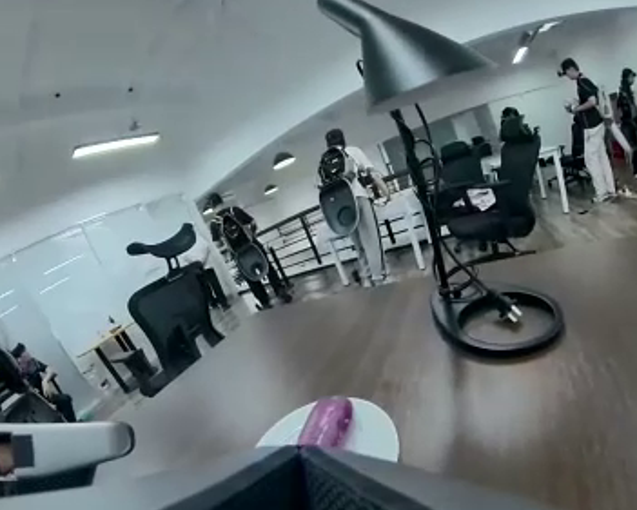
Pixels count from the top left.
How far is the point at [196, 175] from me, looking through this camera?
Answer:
Roughly 4.86 m
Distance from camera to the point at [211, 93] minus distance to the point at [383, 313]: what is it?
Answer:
Roughly 3.40 m
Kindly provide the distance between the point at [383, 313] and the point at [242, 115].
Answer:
Roughly 4.39 m
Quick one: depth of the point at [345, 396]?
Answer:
Roughly 0.30 m
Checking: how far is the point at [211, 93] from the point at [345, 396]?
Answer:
Roughly 4.75 m
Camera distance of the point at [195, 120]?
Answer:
Roughly 4.25 m
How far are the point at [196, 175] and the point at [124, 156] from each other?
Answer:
Roughly 1.33 m
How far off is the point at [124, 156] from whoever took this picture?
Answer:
Roughly 4.22 m
